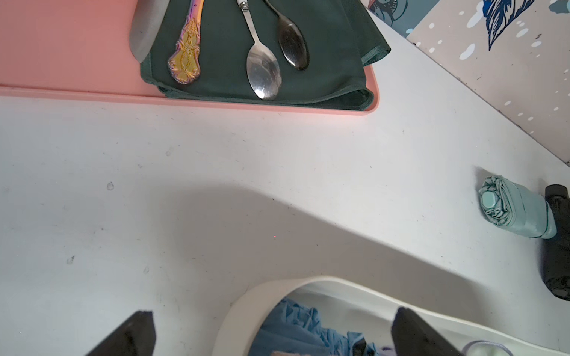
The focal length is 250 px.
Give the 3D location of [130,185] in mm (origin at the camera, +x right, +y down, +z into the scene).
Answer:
(-110, 5, 176)

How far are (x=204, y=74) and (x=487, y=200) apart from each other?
16.02 inches

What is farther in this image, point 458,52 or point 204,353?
point 458,52

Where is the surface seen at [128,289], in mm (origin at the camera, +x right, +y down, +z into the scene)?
(-102, 68, 160)

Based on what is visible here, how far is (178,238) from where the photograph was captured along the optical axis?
18.1 centimetres

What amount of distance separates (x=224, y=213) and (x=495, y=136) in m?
0.51

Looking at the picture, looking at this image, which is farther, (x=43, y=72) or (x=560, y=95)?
(x=560, y=95)

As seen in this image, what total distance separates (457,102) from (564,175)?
36.8 centimetres

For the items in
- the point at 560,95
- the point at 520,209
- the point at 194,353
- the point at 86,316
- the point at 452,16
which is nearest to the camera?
the point at 86,316

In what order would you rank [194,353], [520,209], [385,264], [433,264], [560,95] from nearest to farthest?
[194,353], [385,264], [433,264], [520,209], [560,95]

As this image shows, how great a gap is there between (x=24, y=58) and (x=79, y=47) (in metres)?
0.03

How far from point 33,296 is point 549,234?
1.991 feet

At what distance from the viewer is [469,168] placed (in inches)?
15.60

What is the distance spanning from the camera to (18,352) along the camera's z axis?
130 millimetres

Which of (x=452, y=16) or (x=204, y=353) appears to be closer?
(x=204, y=353)

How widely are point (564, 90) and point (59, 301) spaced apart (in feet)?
2.59

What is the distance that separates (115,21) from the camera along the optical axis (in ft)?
0.65

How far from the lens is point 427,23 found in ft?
1.39

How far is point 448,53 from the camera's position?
18.06 inches

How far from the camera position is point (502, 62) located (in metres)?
0.47

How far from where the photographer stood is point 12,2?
0.551 feet

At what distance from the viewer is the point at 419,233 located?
1.002 ft

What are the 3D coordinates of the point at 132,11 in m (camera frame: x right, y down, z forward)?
(-0.129, -0.131, 0.206)
